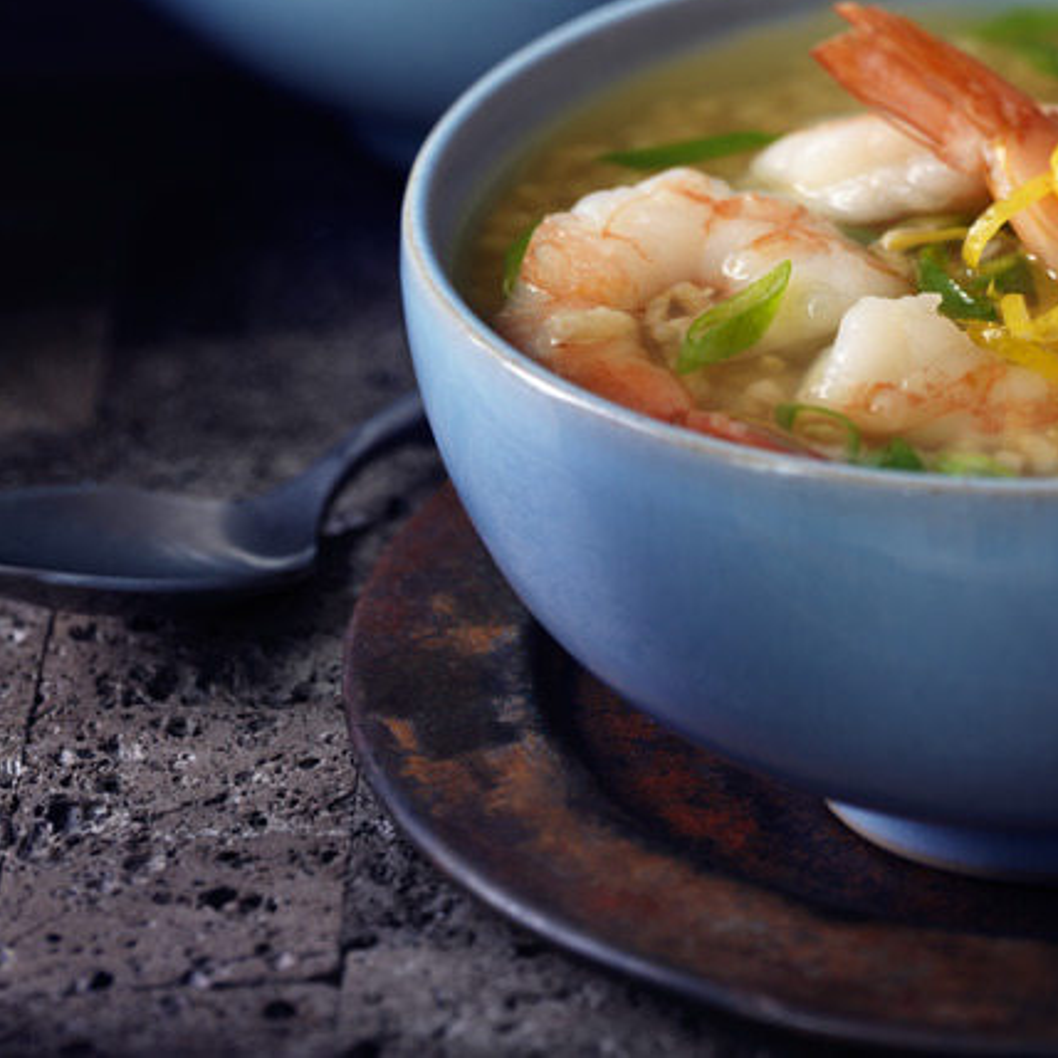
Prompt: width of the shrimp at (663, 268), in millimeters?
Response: About 30 millimeters across.

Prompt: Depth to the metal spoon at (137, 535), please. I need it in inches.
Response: Roughly 20.7 inches.

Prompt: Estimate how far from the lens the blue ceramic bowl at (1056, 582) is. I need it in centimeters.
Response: The blue ceramic bowl at (1056, 582) sits about 42.2 centimeters away.

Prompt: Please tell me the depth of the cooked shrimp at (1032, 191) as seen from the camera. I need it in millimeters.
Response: Approximately 473 millimeters.

